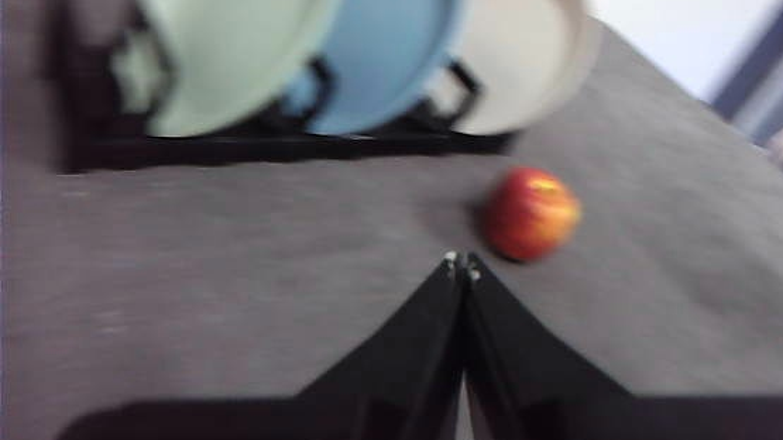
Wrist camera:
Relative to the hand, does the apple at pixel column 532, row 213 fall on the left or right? right
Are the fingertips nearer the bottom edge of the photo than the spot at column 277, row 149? yes
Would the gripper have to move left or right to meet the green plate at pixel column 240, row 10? left
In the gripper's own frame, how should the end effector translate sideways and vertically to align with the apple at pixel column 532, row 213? right by 56 mm / down by 157 mm
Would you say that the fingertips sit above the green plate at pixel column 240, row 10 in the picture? no
